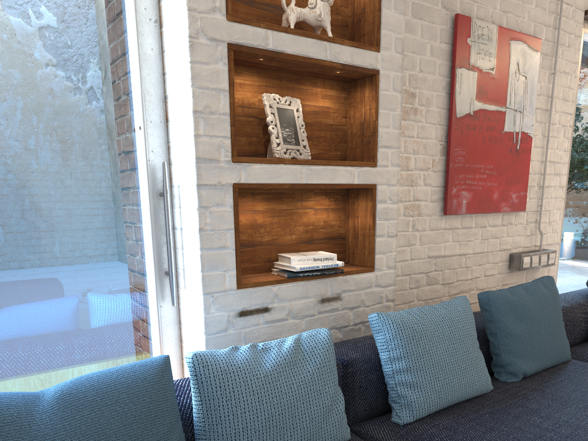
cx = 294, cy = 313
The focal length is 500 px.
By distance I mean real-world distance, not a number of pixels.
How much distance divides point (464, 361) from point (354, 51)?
1.26 m

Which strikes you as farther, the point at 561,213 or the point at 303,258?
the point at 561,213

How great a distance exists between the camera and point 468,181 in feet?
8.75

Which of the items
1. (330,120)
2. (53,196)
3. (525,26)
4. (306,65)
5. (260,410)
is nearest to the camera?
(260,410)

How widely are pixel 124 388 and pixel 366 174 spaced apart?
132cm

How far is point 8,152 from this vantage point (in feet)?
5.11

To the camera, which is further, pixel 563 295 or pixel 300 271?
pixel 563 295

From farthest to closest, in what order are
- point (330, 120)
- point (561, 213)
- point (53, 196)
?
point (561, 213), point (330, 120), point (53, 196)

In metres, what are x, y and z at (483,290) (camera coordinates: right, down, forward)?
(1.13, -0.14, 2.98)

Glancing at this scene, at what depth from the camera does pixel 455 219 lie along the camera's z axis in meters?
2.71

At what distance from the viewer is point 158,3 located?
66.0 inches

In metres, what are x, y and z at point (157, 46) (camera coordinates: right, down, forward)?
(-0.46, -0.91, 1.70)

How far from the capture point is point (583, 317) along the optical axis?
2.78 m

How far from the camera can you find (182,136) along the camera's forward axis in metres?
1.68

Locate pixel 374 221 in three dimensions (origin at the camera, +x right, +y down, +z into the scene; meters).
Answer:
(0.34, -0.39, 2.14)

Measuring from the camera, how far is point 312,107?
2.06 metres

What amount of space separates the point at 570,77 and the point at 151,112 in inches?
107

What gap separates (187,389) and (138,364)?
0.24 metres

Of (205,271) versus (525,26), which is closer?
(205,271)

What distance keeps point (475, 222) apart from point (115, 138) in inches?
77.6

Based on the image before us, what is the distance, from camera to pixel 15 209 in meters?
1.60

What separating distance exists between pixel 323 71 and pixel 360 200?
21.0 inches

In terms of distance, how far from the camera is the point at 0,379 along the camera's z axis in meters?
1.66
